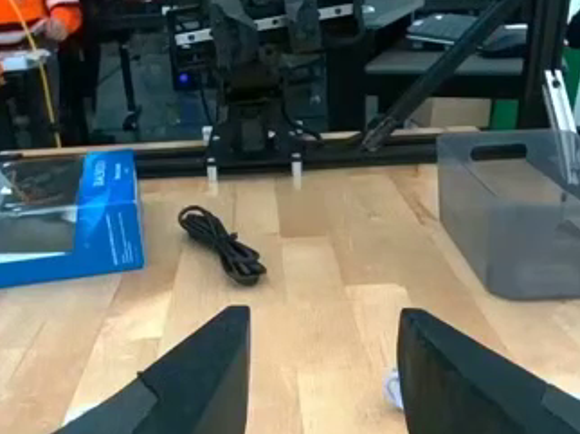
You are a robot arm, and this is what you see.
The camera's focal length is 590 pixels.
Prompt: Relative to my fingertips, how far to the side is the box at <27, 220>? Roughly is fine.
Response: 22 cm to the left

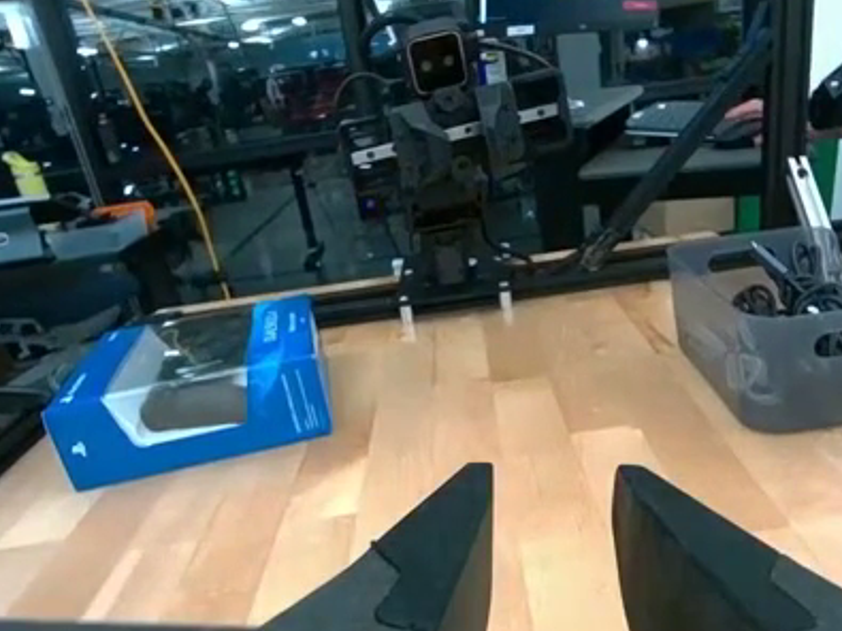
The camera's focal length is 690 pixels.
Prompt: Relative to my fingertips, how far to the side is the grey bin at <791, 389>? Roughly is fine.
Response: 18 cm to the right

